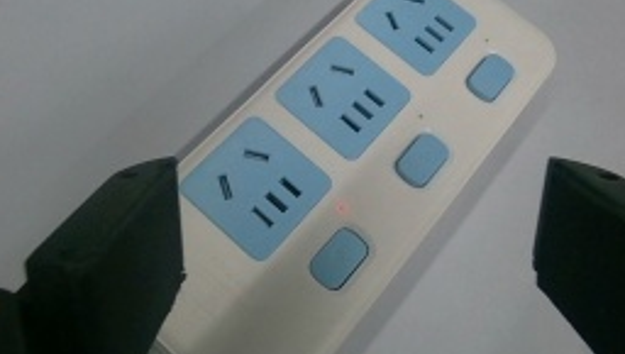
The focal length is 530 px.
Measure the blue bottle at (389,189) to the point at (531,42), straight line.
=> I don't see any blue bottle in this image.
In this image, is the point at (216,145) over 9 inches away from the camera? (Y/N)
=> N
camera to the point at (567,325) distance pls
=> 7.5 inches
